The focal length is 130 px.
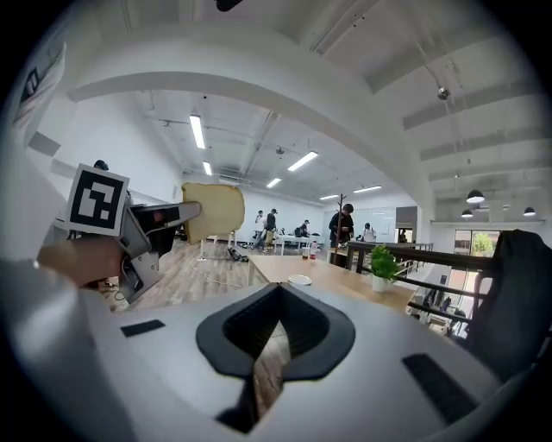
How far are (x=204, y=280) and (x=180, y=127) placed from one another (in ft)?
12.984

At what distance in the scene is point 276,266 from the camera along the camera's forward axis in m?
1.076

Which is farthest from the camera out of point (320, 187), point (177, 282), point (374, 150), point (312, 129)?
point (320, 187)

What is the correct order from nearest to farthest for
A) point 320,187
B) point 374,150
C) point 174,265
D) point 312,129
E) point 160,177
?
1. point 374,150
2. point 174,265
3. point 312,129
4. point 160,177
5. point 320,187

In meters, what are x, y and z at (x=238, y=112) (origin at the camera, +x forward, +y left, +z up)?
(2.404, 0.917, 2.430)

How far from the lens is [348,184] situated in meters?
6.086

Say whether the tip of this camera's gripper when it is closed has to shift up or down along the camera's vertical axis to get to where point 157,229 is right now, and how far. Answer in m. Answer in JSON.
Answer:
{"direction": "up", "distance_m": 0.040}

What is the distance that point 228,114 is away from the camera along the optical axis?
243.5cm

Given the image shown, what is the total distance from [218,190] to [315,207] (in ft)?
23.802

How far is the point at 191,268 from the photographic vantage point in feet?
7.928

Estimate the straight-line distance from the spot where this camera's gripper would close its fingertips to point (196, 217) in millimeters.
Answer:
181

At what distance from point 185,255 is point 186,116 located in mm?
3689

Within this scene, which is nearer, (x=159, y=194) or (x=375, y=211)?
(x=159, y=194)

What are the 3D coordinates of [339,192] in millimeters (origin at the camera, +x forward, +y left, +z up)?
(6928, -3418, 1573)

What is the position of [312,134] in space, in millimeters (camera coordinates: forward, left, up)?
(3194, -935, 2378)

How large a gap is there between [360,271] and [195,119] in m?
3.457

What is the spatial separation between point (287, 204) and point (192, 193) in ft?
21.770

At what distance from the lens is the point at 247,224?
633.9cm

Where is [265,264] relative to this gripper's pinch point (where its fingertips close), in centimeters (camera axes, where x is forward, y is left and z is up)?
(97.5, 11.1, -33.0)

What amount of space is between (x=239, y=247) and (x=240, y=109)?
16.027 ft

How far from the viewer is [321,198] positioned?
278.56 inches

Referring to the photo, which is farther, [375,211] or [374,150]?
[375,211]

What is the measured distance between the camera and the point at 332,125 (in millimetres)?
1123

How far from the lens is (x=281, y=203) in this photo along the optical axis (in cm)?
669.2

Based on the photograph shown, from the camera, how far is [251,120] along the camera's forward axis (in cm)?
266.7

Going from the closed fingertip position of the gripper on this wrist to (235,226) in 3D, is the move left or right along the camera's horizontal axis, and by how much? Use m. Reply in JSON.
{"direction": "left", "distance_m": 0.087}
